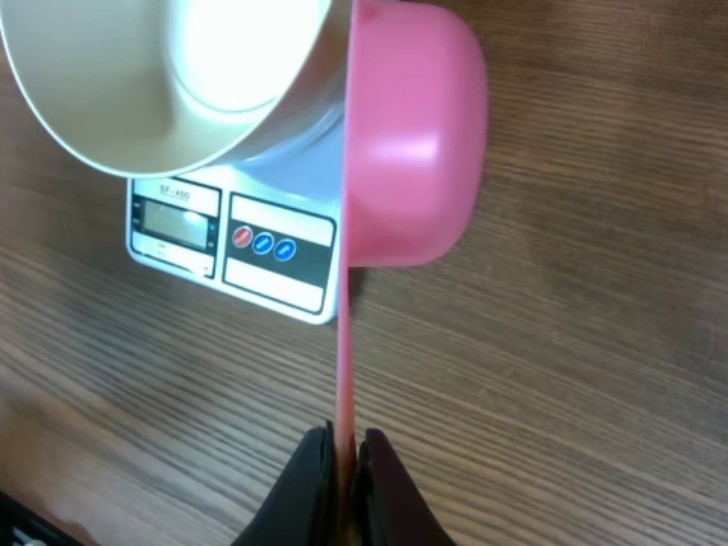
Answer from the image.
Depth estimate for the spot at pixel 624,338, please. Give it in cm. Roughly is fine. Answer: It's about 23 cm away.
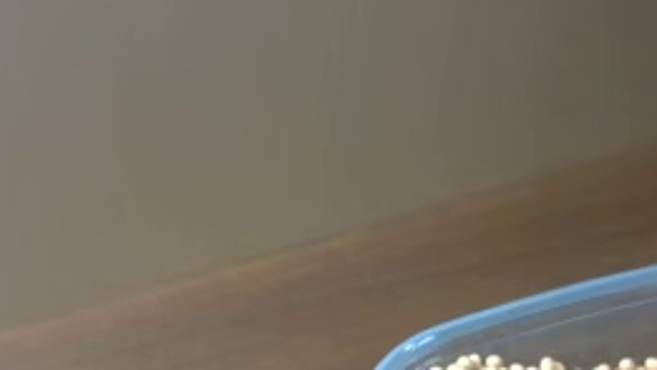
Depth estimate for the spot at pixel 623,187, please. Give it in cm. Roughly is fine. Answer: It's about 56 cm away.
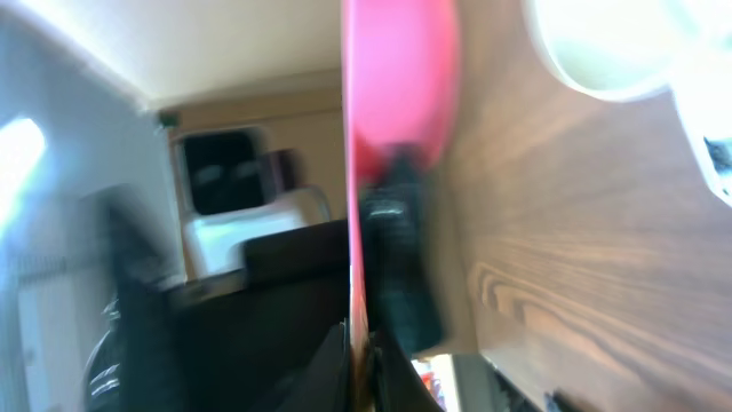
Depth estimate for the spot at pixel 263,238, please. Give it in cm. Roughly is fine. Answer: It's about 16 cm away.
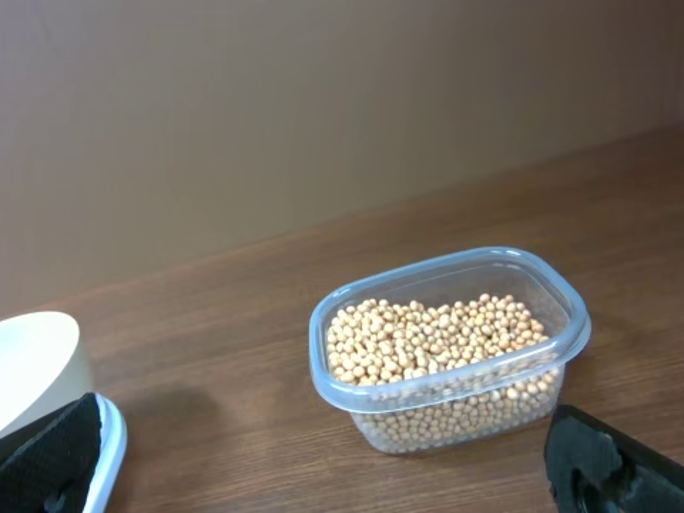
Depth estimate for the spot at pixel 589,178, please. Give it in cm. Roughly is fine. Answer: It's about 54 cm away.
